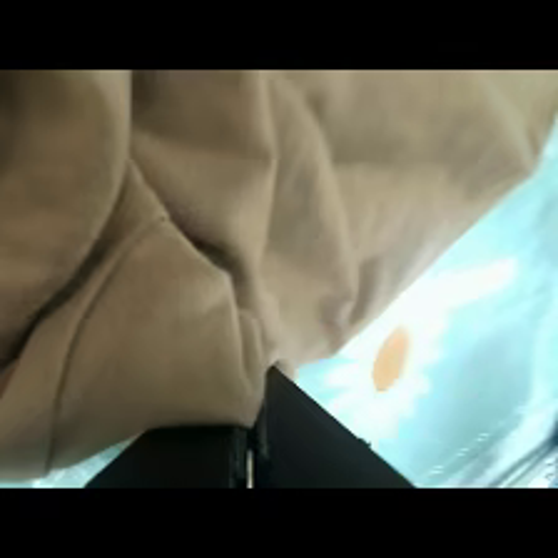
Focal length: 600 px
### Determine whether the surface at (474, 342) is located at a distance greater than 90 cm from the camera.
No

